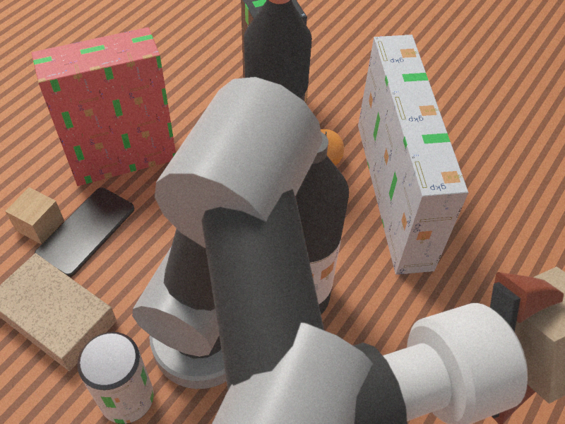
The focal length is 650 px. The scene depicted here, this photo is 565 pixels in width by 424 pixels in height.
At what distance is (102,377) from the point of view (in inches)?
26.84

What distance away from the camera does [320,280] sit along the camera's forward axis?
77.6 cm

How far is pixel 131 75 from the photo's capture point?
850mm

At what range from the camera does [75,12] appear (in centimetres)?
121.3

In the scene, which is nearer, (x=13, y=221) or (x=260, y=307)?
(x=260, y=307)

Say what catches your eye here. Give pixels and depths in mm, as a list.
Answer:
- can (116, 377): 682 mm
- cube (34, 215): 886 mm
- box (53, 310): 813 mm

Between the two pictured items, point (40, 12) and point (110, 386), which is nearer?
point (110, 386)

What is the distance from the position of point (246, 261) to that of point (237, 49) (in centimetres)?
79.6

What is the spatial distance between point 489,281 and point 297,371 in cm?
56.5

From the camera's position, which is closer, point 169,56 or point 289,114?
point 289,114

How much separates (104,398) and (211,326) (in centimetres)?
14.3

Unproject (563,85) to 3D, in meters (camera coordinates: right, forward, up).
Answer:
(0.493, 1.136, 0.222)

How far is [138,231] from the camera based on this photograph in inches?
36.77

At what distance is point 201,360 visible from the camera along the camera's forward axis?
0.787 metres

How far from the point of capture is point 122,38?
0.857 metres

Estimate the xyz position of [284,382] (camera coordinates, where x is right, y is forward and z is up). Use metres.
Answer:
(0.002, 0.407, -0.107)

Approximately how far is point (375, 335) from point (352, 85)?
0.468 m

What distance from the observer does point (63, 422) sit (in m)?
0.773
